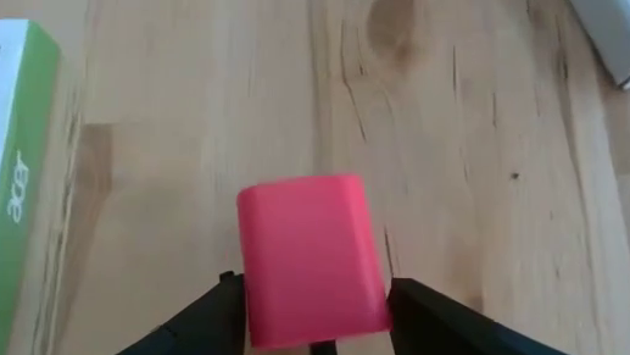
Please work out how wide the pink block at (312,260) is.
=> 32 mm
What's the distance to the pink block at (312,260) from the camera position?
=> 94 mm
